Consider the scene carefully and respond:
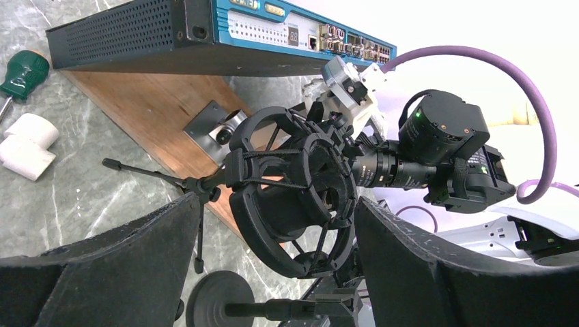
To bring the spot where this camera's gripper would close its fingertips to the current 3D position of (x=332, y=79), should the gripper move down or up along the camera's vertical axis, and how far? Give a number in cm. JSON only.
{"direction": "up", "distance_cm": 9.9}

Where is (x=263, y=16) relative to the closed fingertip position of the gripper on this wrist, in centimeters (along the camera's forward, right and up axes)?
(8.2, -1.4, 13.5)

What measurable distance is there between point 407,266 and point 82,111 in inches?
17.20

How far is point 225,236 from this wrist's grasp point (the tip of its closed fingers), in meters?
0.35

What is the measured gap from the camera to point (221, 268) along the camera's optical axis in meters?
0.45

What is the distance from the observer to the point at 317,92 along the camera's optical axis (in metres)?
0.39

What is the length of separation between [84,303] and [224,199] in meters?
0.42

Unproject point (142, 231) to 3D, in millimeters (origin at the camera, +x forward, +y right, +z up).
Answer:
(92, -46, -21)

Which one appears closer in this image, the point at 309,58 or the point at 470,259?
the point at 470,259

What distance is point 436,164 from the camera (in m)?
0.31

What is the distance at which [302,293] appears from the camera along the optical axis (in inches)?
21.93

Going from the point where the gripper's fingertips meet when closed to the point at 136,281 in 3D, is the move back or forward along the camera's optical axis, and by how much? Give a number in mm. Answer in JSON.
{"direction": "back", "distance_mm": 62}

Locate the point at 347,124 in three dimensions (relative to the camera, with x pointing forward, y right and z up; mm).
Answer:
(314, 62, 44)

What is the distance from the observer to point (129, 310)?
8.4 cm

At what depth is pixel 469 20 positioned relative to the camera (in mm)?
685

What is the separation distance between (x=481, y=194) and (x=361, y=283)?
400 millimetres

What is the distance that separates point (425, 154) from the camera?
11.55 inches

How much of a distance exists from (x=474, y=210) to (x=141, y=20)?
14.93 inches

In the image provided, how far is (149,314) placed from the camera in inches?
3.79

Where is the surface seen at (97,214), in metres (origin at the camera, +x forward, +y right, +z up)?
(0.357, -0.233, -0.061)

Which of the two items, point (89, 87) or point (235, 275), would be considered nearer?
point (89, 87)

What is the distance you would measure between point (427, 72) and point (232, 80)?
20.05 inches

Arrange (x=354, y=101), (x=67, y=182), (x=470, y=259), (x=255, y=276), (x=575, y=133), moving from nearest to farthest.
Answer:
(x=470, y=259) < (x=354, y=101) < (x=67, y=182) < (x=255, y=276) < (x=575, y=133)

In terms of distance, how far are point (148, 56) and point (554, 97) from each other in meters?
0.81

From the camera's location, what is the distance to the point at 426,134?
0.28 metres

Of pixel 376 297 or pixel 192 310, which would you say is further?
pixel 192 310

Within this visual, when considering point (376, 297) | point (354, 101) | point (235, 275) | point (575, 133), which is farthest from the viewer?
point (575, 133)
